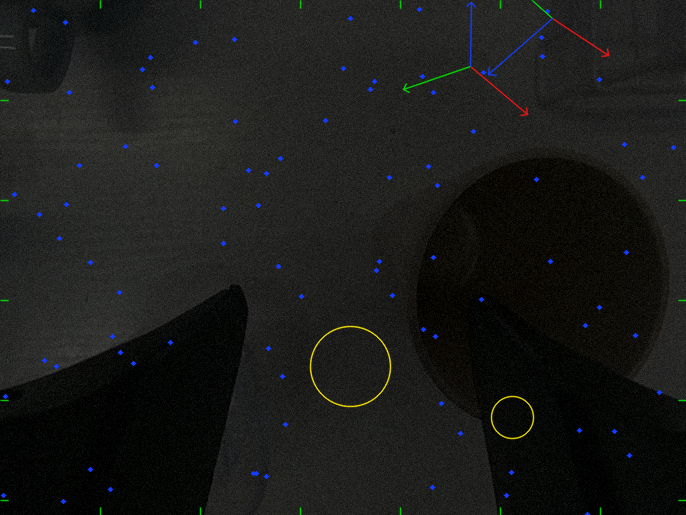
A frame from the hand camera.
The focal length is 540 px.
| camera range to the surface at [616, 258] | 179 mm |
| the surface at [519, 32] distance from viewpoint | 277 mm |
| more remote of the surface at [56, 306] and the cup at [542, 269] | the surface at [56, 306] |
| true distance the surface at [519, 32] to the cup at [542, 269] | 139 mm |
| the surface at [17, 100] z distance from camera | 252 mm |
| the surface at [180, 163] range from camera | 264 mm |
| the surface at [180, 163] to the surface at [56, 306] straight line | 90 mm |
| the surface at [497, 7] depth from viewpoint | 274 mm |
